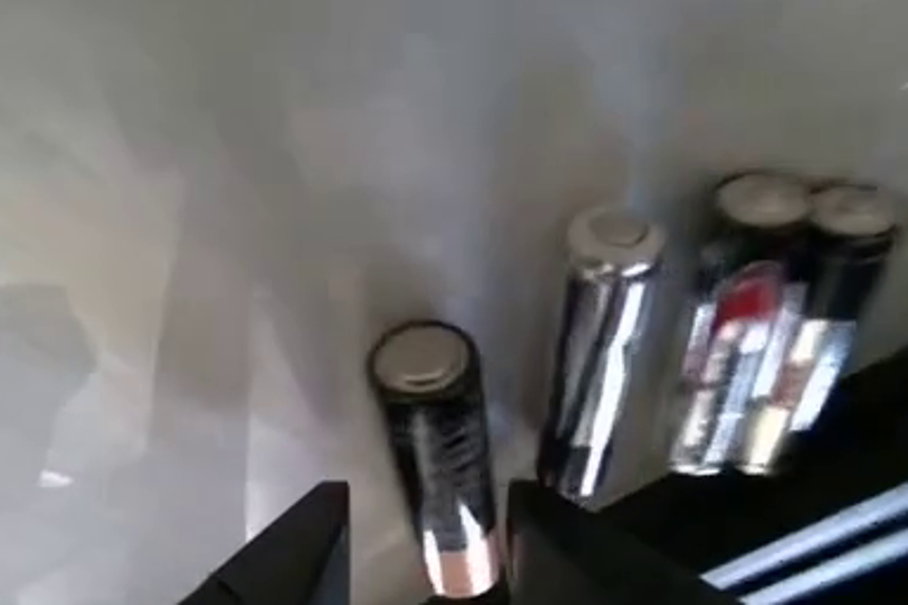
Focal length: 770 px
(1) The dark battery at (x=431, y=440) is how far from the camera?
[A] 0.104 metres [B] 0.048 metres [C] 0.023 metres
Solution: [A] 0.104 metres
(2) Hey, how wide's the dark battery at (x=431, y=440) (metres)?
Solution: 0.013 metres
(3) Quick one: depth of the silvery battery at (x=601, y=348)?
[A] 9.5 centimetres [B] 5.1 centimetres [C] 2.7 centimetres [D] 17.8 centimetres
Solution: [A] 9.5 centimetres
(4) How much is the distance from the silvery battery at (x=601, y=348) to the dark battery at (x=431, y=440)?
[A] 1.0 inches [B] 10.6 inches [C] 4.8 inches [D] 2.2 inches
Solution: [A] 1.0 inches
